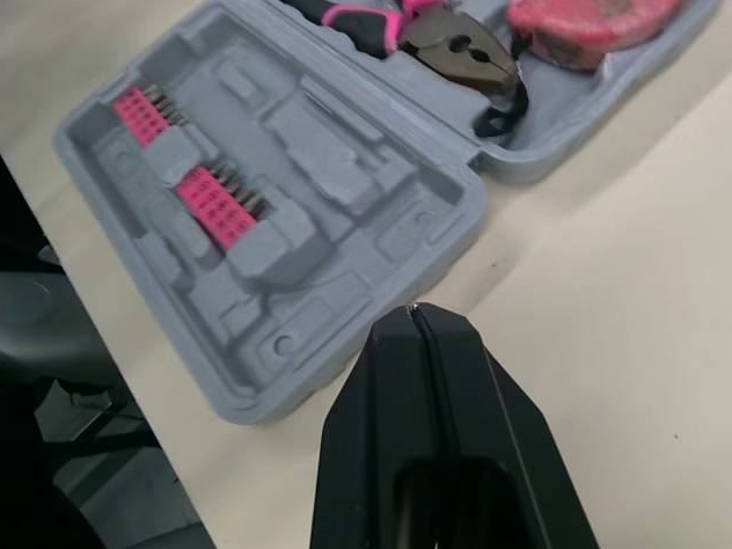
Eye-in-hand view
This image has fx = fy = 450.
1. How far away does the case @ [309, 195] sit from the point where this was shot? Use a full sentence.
The distance between the lens and the case @ [309, 195] is 7.4 in.
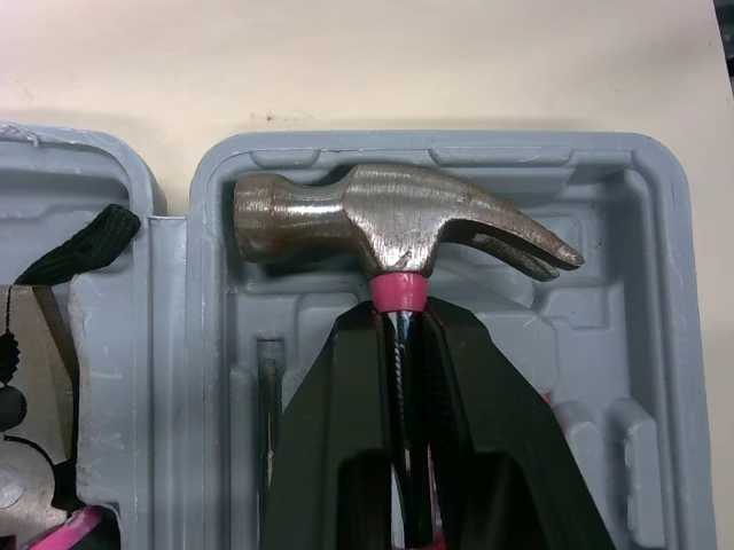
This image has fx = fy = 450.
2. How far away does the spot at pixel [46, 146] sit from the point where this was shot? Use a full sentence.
The distance between the lens and the spot at pixel [46, 146] is 4.2 in.
